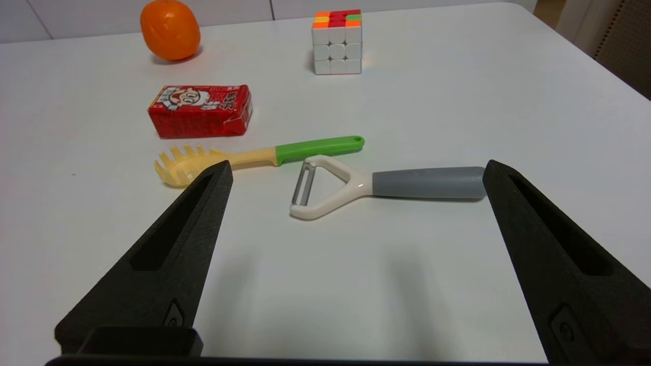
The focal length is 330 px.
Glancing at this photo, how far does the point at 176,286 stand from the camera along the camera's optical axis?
0.077 m

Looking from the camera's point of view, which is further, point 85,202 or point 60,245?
point 85,202

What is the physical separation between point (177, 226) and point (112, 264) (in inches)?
7.06

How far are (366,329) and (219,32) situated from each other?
53.7 centimetres

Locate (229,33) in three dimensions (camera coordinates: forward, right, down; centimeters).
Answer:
(53.9, -16.2, -25.0)

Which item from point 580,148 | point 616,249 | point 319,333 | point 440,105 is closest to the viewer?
point 319,333

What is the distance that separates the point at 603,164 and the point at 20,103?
633mm

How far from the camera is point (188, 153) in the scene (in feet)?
0.949

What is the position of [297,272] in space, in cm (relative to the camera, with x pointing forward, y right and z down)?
(20.9, -2.0, 5.5)

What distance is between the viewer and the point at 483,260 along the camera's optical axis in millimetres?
204

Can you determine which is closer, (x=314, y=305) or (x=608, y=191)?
(x=314, y=305)

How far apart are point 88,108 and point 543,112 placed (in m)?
0.499

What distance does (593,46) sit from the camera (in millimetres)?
818

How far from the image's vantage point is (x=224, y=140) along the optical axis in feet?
1.053

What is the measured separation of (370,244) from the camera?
0.219 metres

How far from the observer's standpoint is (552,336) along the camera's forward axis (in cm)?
7.8

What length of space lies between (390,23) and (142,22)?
1.155 feet

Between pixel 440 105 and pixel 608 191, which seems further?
pixel 440 105

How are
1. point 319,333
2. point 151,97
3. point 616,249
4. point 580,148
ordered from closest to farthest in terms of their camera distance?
point 319,333
point 616,249
point 580,148
point 151,97

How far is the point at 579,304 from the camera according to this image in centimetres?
6.9

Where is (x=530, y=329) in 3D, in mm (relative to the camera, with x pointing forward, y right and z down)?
(172, 107, 76)

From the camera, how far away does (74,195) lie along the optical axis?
11.05 inches

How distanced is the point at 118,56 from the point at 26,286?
409mm
